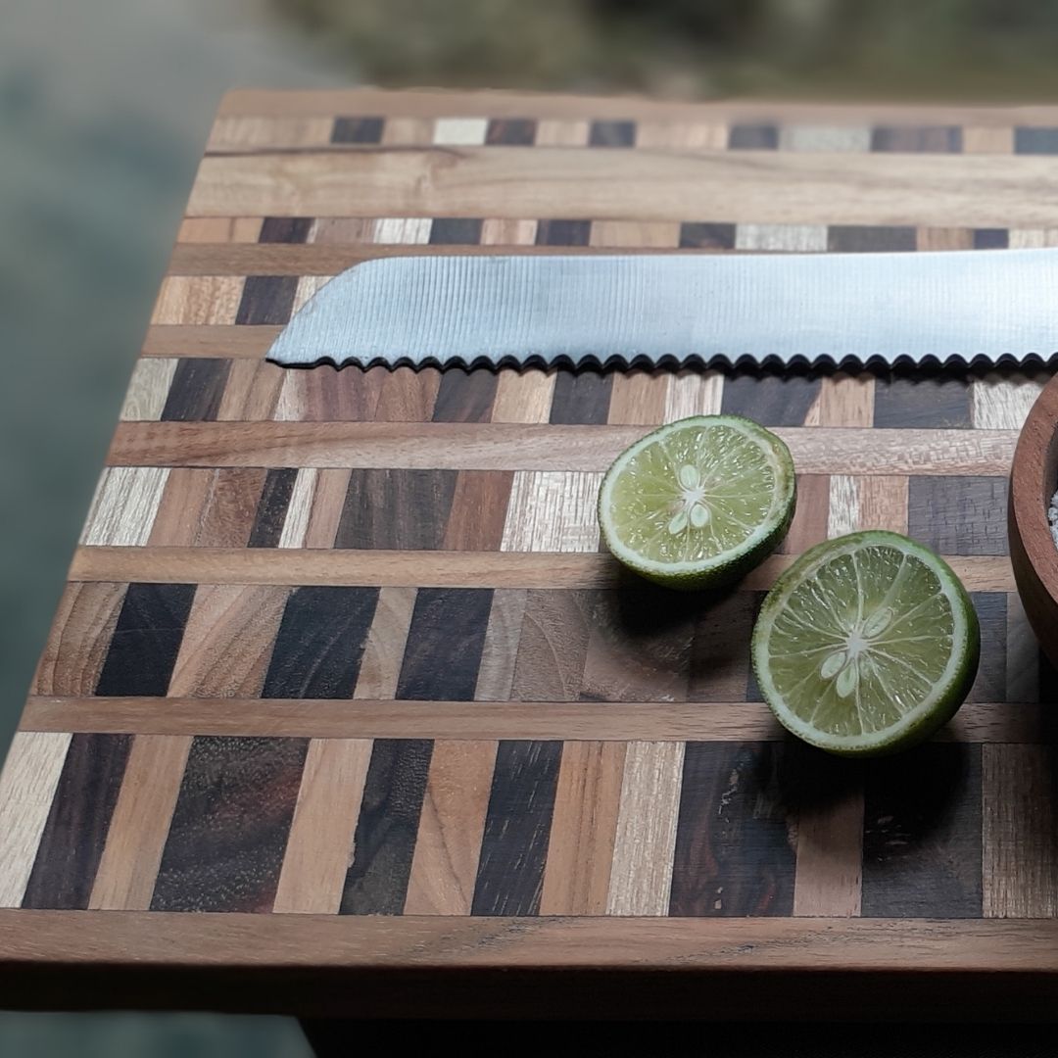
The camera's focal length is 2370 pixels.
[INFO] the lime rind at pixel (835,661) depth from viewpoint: 19 in
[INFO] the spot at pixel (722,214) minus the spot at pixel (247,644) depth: 3 in
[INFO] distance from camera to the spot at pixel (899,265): 22 in
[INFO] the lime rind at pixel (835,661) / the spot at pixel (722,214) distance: 6 in
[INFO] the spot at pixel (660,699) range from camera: 20 in
